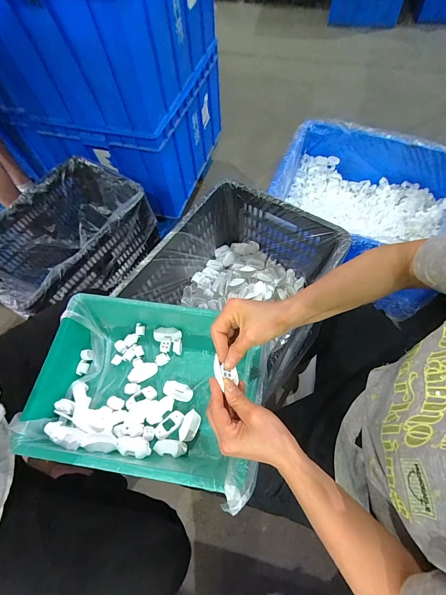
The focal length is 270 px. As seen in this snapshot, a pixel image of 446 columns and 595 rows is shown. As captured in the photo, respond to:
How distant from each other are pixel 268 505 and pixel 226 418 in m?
0.28

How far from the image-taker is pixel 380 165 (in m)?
1.23

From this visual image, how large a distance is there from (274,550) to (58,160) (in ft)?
5.61

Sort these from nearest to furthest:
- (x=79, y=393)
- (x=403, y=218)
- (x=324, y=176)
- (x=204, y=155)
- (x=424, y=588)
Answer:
(x=424, y=588), (x=79, y=393), (x=403, y=218), (x=324, y=176), (x=204, y=155)

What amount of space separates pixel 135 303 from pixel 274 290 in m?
0.43

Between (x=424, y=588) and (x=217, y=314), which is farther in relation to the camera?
(x=217, y=314)

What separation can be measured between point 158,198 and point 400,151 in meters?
1.02

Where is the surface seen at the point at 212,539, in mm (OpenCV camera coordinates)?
(-36, 796, 786)

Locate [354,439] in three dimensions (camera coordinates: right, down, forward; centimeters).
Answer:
(18.3, 19.9, 34.7)

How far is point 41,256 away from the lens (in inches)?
43.28

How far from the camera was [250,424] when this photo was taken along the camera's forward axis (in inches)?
10.81

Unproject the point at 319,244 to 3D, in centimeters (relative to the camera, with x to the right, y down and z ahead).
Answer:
(24.1, -12.3, 69.2)

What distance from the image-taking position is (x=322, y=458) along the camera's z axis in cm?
38.9

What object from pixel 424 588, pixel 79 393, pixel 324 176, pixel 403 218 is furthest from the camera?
pixel 324 176

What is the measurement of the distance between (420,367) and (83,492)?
0.56 meters

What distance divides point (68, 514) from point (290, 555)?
743 mm

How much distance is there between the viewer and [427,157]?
44.36 inches

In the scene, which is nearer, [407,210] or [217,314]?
[217,314]

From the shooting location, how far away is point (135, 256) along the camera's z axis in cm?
106.7

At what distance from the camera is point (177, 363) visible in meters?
0.50

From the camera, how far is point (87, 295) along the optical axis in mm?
486

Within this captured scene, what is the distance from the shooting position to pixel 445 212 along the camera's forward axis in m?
1.08

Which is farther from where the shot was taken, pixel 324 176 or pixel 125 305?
pixel 324 176
